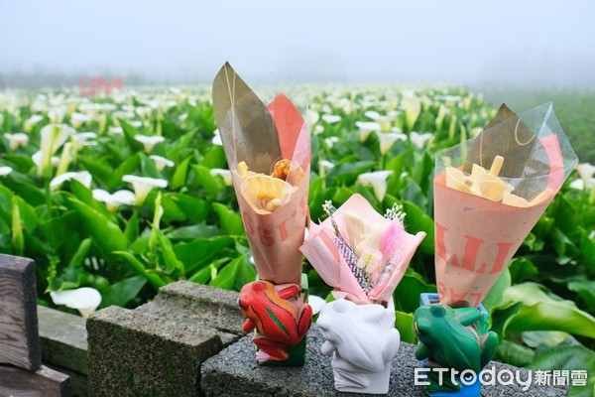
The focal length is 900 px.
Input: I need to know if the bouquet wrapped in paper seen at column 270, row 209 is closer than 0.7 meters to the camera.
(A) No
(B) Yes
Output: (A)
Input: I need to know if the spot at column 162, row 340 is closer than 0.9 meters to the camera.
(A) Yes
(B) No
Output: (B)
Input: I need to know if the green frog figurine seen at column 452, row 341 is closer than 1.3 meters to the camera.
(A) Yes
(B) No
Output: (A)
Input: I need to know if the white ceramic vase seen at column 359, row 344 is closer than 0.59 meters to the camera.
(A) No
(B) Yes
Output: (A)
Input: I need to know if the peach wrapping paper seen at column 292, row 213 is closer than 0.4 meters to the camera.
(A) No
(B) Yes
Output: (A)
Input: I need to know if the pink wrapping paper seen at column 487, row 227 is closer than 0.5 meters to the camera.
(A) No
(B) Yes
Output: (A)
